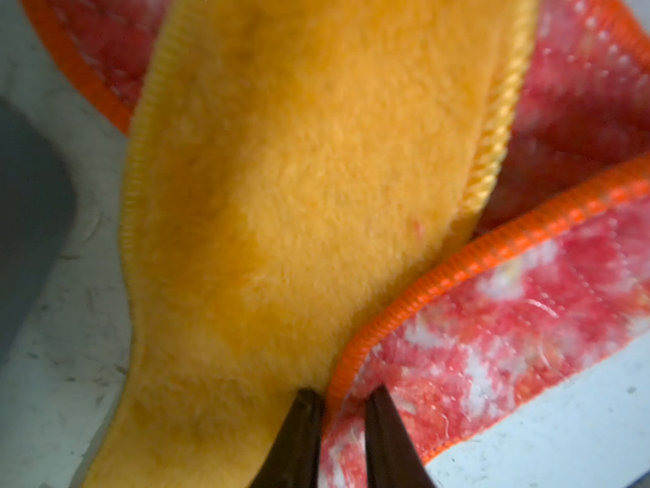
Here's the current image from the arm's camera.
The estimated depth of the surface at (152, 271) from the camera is 80 millimetres.
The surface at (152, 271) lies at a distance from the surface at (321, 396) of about 61 millimetres.
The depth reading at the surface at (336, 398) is 83 millimetres.
